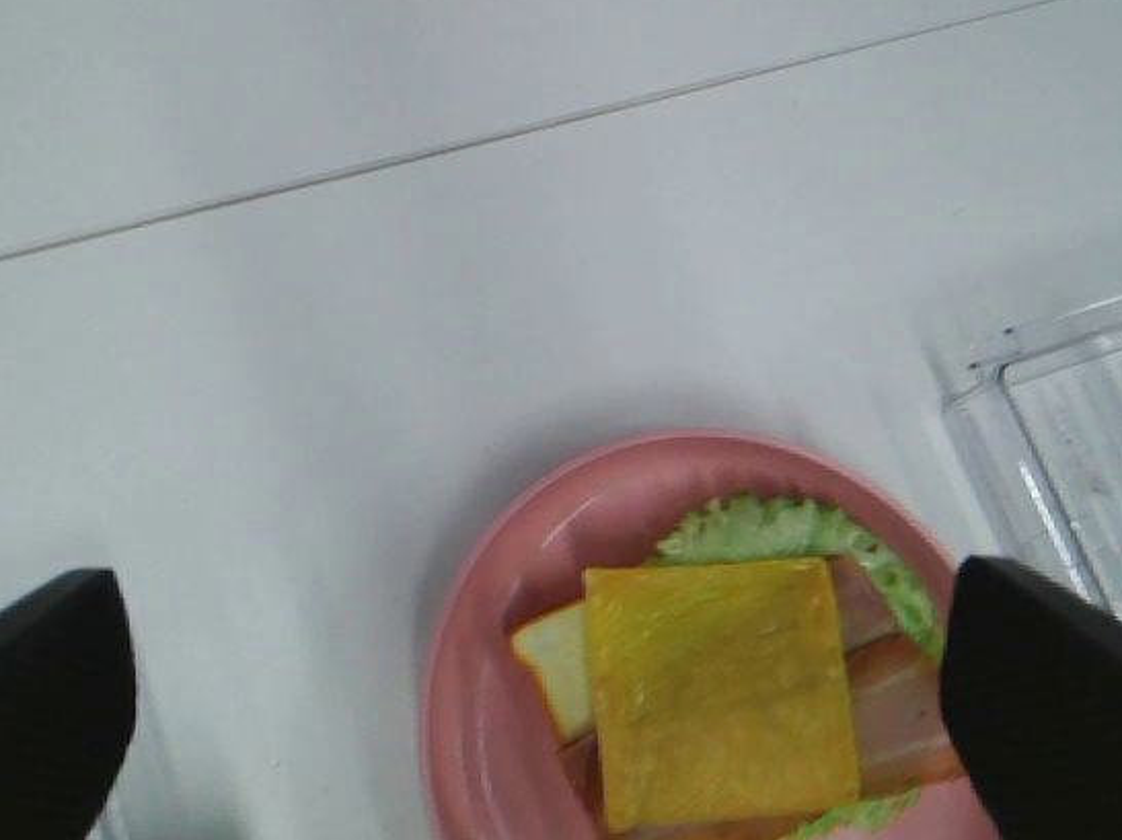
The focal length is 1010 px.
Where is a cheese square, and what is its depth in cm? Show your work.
Position in the image: (722, 709)
Edges: (594, 701), (846, 676)
Apparent span = √((846 − 594)² + (701 − 676)²) = 253 px
Real span ≈ 8.7 cm
Distance = focal length × real span / apparent span = 1010 × 8.7 / 253 = 34.7 cm
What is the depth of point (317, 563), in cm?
36.8
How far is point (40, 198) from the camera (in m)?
0.39
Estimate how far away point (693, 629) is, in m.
0.34
